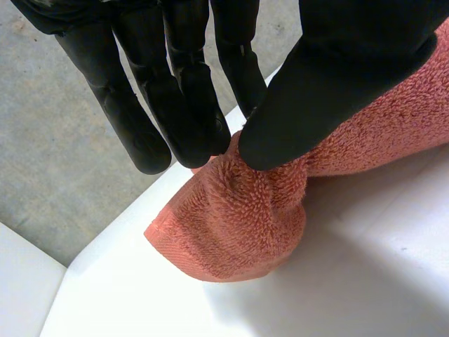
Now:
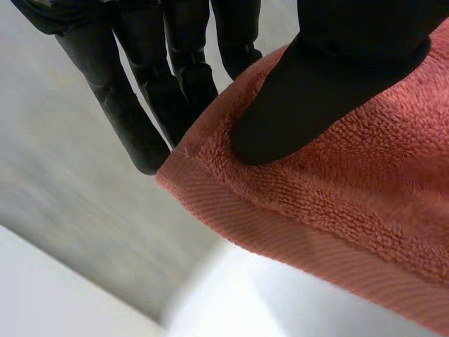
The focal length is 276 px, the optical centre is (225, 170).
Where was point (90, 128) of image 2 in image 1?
[11, 83]
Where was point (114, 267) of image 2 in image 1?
[27, 214]
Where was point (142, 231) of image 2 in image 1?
[57, 184]
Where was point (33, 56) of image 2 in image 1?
out of view
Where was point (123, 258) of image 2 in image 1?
[37, 206]
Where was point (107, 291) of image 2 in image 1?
[18, 235]
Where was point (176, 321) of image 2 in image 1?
[78, 265]
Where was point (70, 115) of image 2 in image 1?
out of view
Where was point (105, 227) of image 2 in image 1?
[21, 177]
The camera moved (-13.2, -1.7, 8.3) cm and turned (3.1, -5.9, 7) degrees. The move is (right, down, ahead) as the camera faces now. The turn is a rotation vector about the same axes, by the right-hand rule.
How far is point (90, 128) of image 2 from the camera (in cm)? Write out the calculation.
Match in image 1: (11, 83)
Lens distortion: small
With the camera's turn undone = (11, 83) rotated by (-3.1, 5.9, -7) degrees = (48, 127)
Parallax in x = 48 - 90 = -42 px
Pixels from centre = 48 - 225 = -177 px
Depth = (focal length * move right - pixels from centre * move ahead) / parallax = (276 * (-13.2) - (-177) * 8.3) / (-42) = (-3643.2 - (-1469.1)) / (-42) = -2174.1 / (-42) = 51.8 cm
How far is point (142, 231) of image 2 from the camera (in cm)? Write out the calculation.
Match in image 1: (57, 184)
Lens distortion: small
With the camera's turn undone = (57, 184) rotated by (-3.1, 5.9, -7) degrees = (96, 216)
Parallax in x = 96 - 142 = -46 px
Pixels from centre = 96 - 225 = -129 px
Depth = (focal length * move right - pixels from centre * move ahead) / parallax = (276 * (-13.2) - (-129) * 8.3) / (-46) = (-3643.2 - (-1070.7)) / (-46) = -2572.5 / (-46) = 55.9 cm
